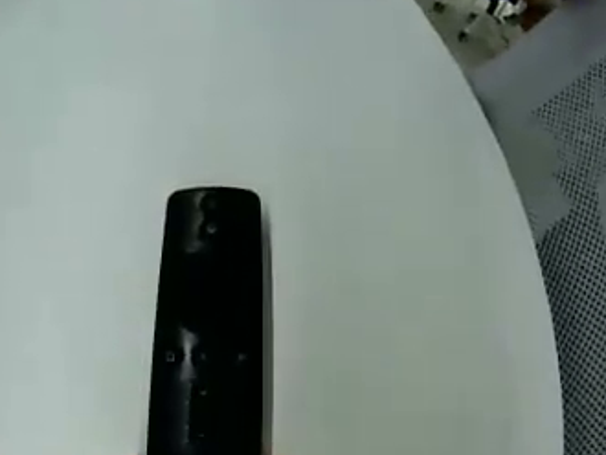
Q: is the spot at 329,211 behind the black remote control at 206,375 depth-wise
A: Yes
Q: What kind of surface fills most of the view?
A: A white tabletop with a curved edge
Q: how far away is the spot at 494,43 from the camera in this shot
[millimetres]
A: 2036mm
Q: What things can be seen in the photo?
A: A black remote control, a white table, grey mesh material and some blurry floor clutter
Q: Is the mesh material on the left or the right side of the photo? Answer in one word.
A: Right
